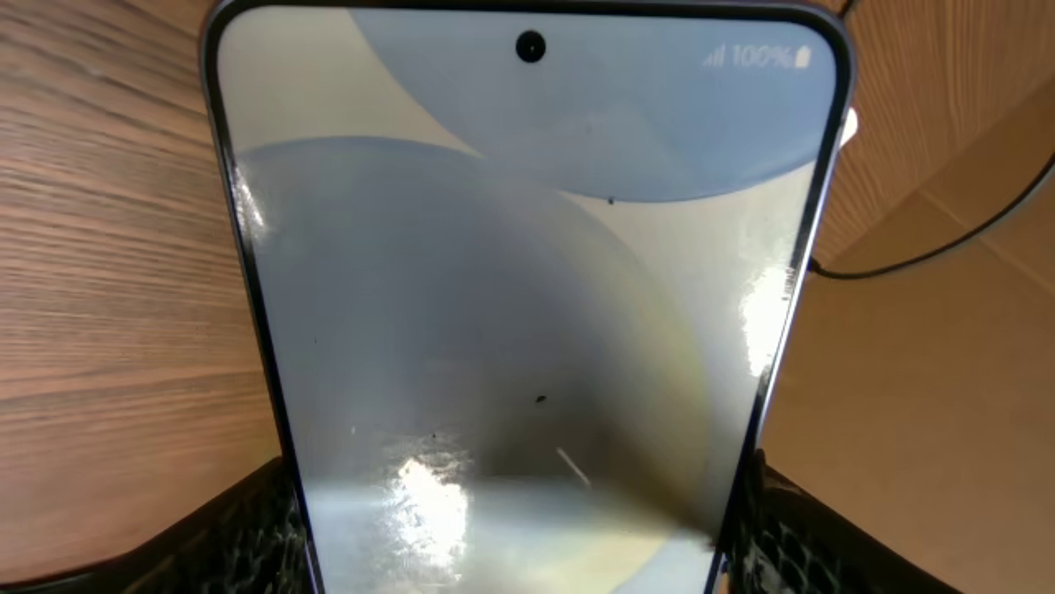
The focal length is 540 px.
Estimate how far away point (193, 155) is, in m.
0.175
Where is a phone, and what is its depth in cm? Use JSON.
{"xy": [529, 172], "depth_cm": 6.7}
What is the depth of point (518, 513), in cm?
8.9
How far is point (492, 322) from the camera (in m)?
0.075
